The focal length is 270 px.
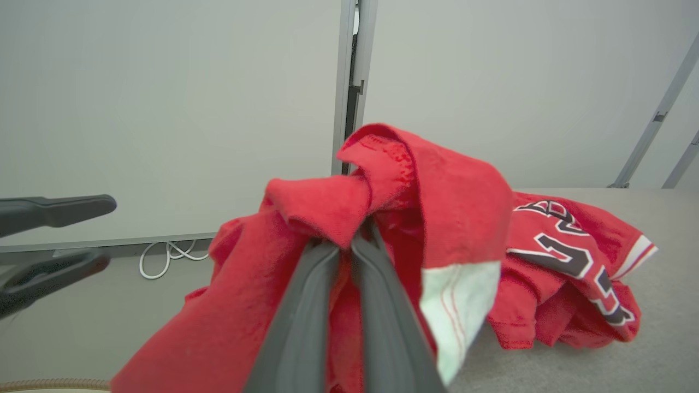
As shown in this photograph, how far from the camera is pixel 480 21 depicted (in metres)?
0.627

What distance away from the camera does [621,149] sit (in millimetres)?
967

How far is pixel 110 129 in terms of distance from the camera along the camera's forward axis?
0.565 metres

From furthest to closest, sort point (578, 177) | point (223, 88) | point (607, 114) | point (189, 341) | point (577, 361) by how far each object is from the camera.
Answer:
point (578, 177), point (607, 114), point (223, 88), point (577, 361), point (189, 341)

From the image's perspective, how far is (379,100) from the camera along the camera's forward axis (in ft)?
2.214

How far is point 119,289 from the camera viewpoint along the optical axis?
652 millimetres

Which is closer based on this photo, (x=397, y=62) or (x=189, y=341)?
(x=189, y=341)

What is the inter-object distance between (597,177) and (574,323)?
3.747 feet

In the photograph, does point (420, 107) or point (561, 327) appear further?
point (420, 107)

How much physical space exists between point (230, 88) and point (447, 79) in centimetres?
52.9

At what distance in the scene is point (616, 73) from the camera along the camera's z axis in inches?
30.96

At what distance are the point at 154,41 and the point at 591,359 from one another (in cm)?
79.2

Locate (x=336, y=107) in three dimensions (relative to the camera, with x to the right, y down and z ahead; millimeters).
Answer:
(-30, -216, 662)

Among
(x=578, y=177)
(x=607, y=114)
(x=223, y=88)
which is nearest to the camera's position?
(x=223, y=88)

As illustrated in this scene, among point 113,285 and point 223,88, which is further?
point 113,285

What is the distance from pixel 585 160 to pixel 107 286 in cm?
156.2

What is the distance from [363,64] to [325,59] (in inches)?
3.66

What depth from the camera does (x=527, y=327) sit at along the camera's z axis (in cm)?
17.6

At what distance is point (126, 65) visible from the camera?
51.7 centimetres

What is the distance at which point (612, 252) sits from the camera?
0.236 m

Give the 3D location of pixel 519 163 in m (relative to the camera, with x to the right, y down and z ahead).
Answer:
(0.577, -0.105, 0.888)

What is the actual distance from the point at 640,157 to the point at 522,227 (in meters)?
1.260

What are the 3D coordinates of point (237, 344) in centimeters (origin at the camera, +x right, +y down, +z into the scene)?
(-3.6, 4.8, 8.4)
